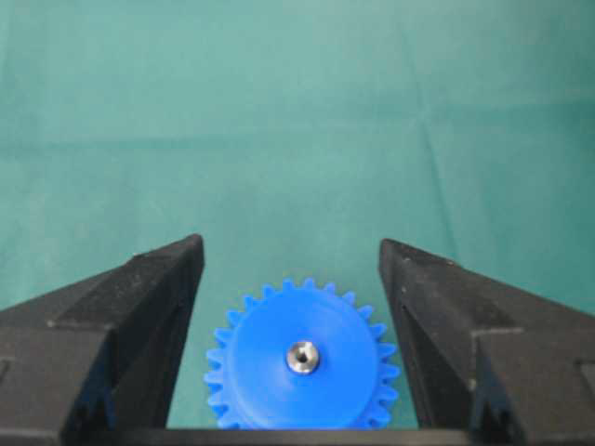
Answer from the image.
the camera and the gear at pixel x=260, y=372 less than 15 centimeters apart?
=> no
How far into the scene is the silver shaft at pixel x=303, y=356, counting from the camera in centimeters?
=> around 23.2 centimeters
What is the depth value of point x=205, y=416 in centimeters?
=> around 26.7 centimeters
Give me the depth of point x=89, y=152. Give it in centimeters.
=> around 32.8 centimeters
